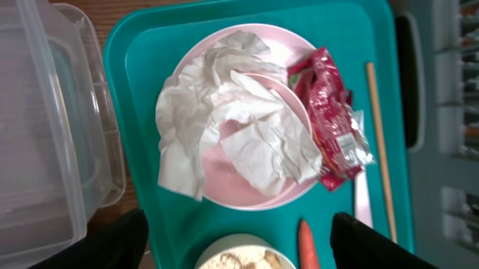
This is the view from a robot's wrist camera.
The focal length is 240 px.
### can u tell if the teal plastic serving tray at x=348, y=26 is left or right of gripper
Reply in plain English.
It's right for the teal plastic serving tray.

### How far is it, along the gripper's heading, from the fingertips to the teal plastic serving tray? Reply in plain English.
About 226 mm along the axis.

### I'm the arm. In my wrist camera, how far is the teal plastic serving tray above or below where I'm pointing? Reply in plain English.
I'd say 63 mm up.

